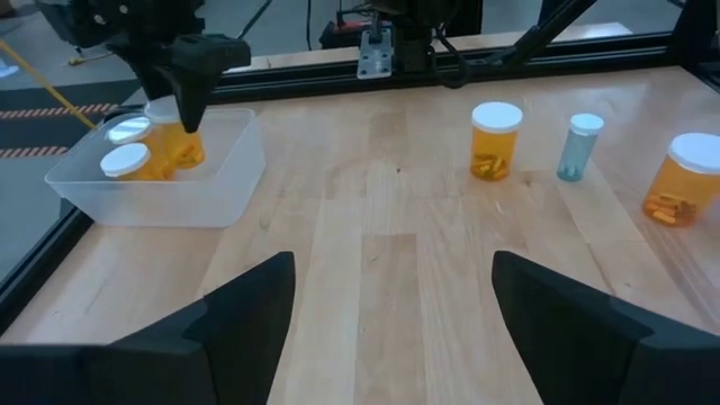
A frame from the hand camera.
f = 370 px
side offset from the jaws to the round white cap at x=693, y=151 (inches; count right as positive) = 9
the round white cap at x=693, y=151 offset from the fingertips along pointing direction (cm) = 17
